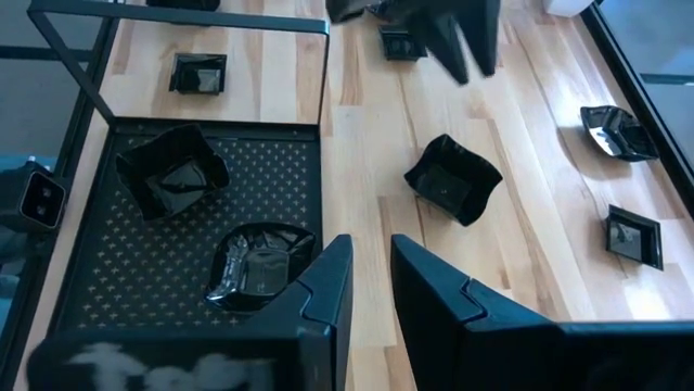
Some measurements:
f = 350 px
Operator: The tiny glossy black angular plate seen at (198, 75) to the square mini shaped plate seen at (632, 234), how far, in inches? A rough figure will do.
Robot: 22 inches
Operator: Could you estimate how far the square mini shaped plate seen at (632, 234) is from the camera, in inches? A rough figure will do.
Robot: 16 inches
